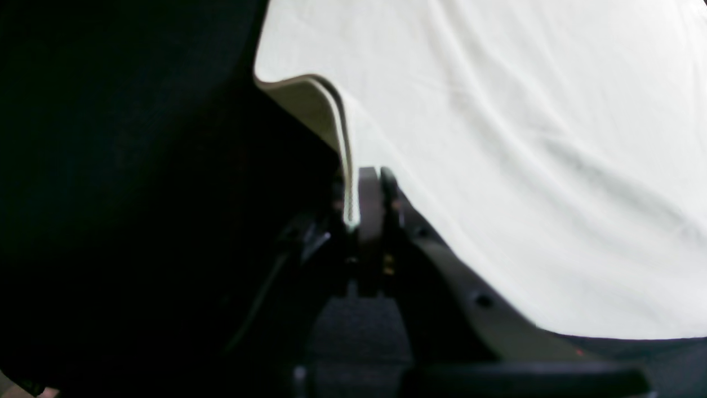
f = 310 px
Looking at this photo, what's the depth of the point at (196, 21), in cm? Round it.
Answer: ~15 cm
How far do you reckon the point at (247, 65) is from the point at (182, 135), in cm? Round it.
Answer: ~5 cm
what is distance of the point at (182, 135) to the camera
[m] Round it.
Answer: ~0.13 m
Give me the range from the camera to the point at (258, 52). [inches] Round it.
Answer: ~6 in
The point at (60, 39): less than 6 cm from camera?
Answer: no
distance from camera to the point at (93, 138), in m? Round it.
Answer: ~0.12 m
